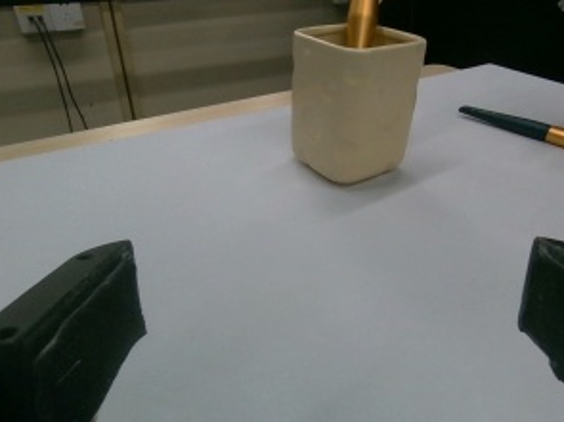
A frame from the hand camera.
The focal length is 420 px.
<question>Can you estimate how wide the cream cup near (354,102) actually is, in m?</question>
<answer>0.097 m</answer>
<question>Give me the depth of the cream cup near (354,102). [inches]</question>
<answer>11.6 in</answer>
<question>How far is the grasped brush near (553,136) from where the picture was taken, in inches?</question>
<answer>16.4 in</answer>
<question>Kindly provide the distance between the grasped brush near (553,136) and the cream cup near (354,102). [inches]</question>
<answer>9.9 in</answer>
